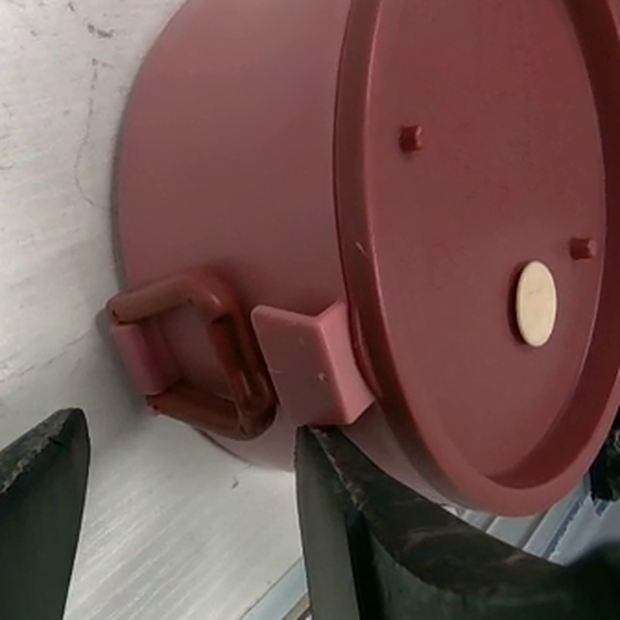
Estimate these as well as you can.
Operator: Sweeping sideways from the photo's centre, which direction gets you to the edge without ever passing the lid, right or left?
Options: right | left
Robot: left
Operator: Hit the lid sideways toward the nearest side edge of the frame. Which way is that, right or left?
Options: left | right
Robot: right
